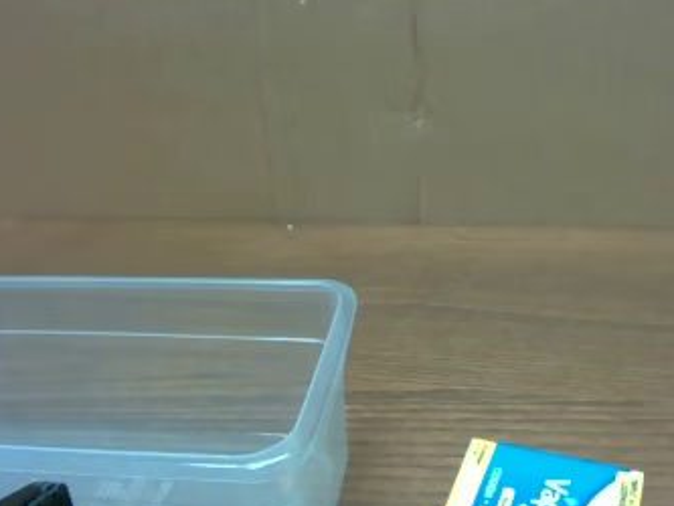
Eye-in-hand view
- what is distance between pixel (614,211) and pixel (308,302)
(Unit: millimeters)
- 377mm
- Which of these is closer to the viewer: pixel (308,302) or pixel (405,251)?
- pixel (308,302)
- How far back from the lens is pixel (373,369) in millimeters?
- 429mm
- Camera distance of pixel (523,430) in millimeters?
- 361mm
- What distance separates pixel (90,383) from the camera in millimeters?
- 396mm
